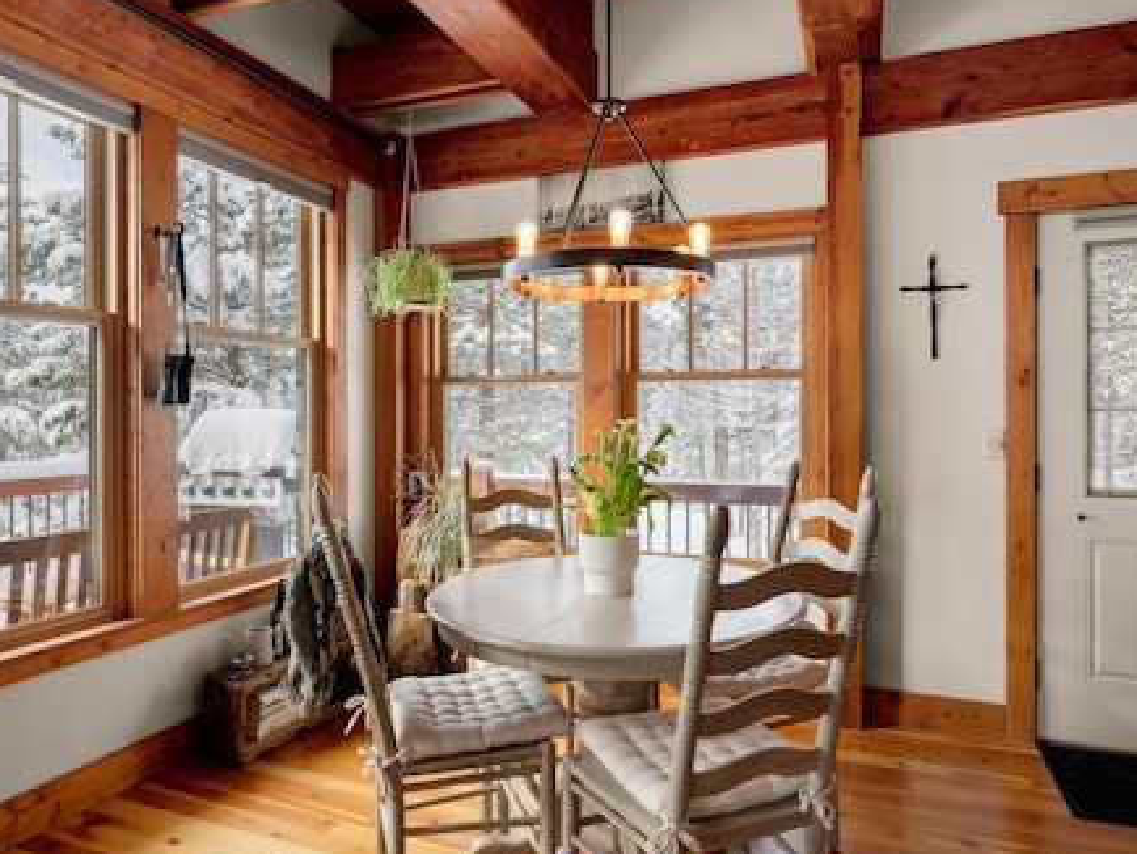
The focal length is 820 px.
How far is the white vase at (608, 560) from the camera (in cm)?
231.6
